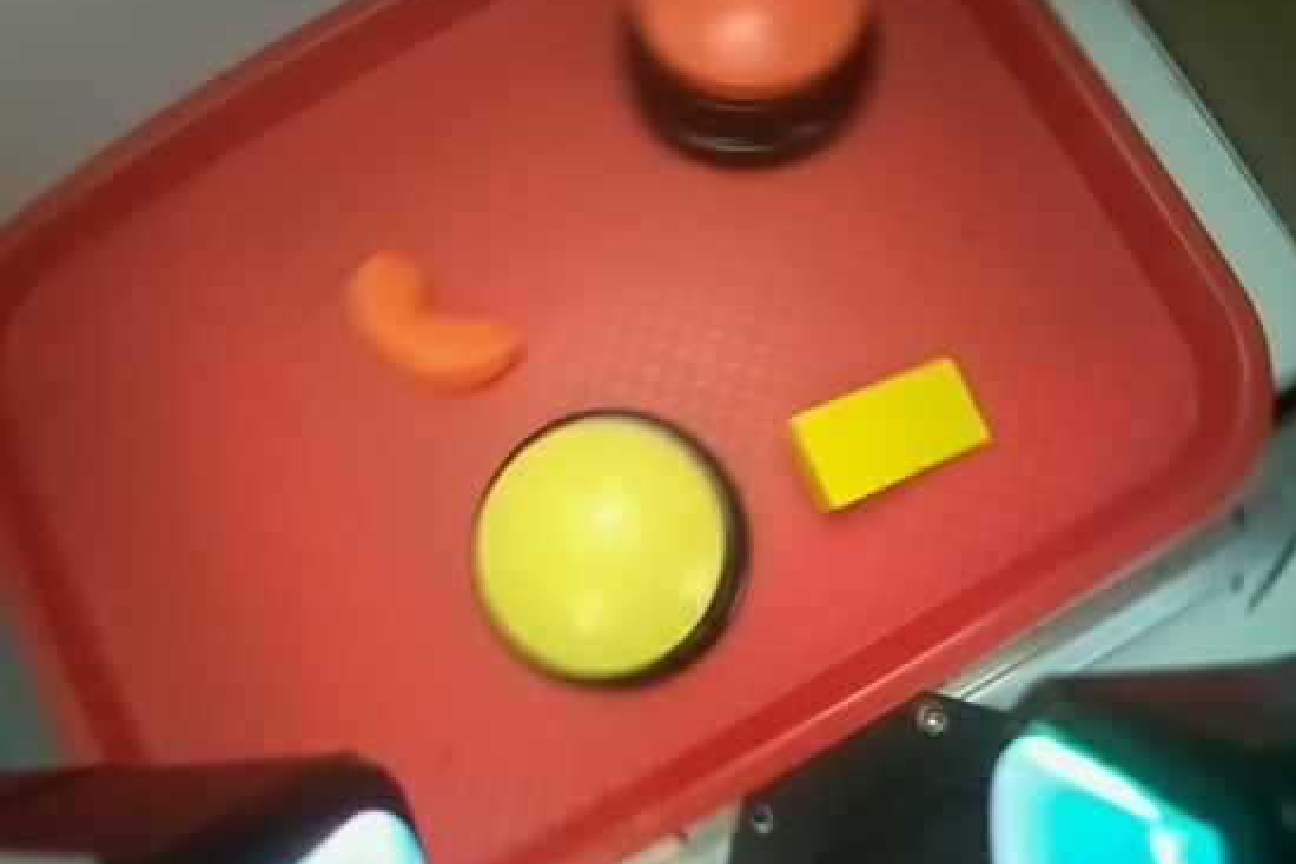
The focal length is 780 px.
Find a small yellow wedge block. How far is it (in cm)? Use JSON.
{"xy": [889, 432], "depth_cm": 24.4}
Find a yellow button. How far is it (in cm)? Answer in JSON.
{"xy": [606, 545], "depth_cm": 22.5}
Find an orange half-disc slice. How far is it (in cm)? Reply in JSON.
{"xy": [425, 326], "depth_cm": 26.0}
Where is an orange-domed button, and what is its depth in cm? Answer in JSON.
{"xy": [750, 31], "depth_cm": 23.7}
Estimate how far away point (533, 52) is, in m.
0.275
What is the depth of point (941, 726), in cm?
23.3
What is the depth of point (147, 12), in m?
0.253
